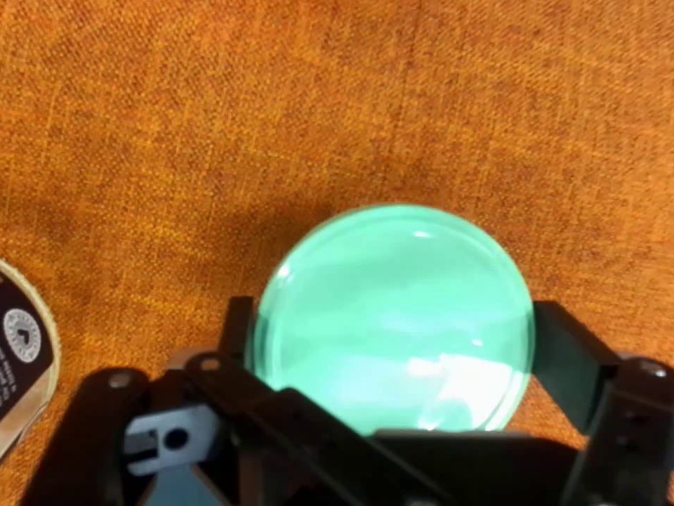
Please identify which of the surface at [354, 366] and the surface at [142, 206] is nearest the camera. the surface at [354, 366]
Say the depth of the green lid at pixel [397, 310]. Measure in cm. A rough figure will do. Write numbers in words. fifteen centimetres
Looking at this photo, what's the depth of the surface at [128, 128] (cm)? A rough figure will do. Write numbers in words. eighteen centimetres
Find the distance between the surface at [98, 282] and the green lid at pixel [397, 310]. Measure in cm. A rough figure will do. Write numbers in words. twelve centimetres
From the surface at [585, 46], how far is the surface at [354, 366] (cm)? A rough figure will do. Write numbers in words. fifteen centimetres
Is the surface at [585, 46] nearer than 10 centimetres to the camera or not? no
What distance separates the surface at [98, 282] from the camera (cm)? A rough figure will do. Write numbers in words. nineteen centimetres
